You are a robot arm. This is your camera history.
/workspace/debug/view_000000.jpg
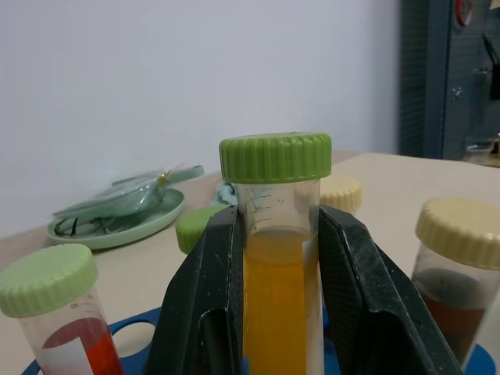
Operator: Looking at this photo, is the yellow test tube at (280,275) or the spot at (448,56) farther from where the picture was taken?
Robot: The spot at (448,56)
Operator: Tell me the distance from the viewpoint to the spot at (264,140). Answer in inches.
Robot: Around 3.1 inches
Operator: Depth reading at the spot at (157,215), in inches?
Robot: Around 18.2 inches
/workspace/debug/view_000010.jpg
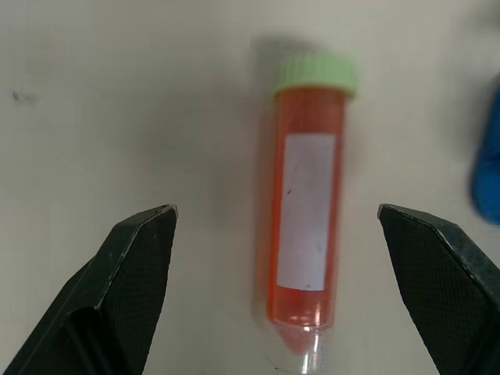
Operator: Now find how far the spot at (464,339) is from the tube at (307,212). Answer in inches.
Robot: Around 2.6 inches
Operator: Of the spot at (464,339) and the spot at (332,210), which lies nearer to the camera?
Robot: The spot at (464,339)
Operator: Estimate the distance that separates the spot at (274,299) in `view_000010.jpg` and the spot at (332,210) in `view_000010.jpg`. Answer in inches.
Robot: Around 1.8 inches
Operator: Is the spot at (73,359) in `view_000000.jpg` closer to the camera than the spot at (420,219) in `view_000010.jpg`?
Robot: No
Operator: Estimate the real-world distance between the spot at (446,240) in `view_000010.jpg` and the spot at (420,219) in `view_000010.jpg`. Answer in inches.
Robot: Around 0.4 inches
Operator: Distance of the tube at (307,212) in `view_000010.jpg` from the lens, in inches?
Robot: Around 4.8 inches
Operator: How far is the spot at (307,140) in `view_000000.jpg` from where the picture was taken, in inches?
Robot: Around 3.0 inches
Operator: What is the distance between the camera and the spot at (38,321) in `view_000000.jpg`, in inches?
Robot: Around 4.5 inches
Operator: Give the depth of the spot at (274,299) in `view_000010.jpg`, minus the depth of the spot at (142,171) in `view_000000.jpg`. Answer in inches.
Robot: -18.6 inches
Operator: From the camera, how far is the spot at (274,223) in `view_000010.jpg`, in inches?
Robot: Around 5.2 inches
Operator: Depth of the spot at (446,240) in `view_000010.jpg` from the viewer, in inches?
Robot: Around 2.7 inches
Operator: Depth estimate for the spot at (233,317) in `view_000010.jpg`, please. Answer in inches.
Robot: Around 5.4 inches
